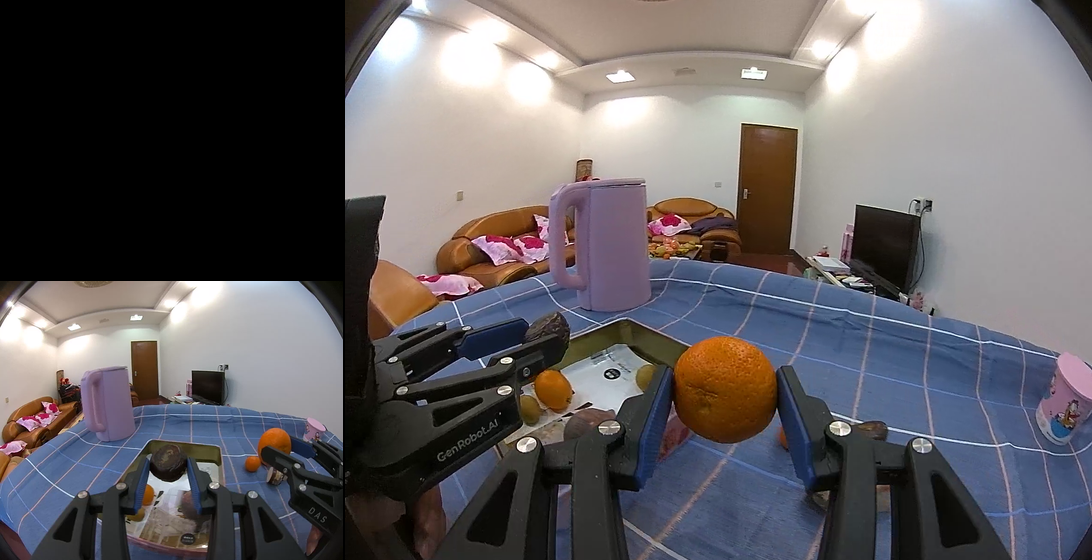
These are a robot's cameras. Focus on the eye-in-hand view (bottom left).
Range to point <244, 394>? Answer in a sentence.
From where the picture was taken, point <244, 394> is about 1.34 m away.
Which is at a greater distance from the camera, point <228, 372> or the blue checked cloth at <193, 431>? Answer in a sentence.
From the camera's viewpoint, the farther of point <228, 372> and the blue checked cloth at <193, 431> is point <228, 372>.
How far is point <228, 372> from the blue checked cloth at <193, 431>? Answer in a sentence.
The distance of point <228, 372> from the blue checked cloth at <193, 431> is about 1.51 m.
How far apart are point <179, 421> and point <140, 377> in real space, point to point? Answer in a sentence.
Between point <179, 421> and point <140, 377>, the distance is 4.07 m.
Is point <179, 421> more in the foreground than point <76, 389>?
Yes.
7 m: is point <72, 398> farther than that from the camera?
No.
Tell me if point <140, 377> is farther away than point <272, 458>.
Yes.
